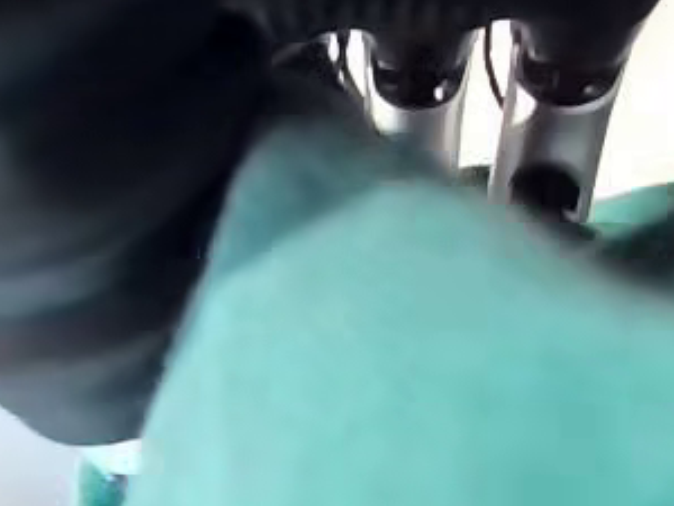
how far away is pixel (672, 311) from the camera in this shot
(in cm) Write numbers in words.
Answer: six centimetres
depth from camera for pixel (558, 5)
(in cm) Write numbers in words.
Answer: eight centimetres
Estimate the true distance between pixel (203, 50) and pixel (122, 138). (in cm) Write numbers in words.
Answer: one centimetre
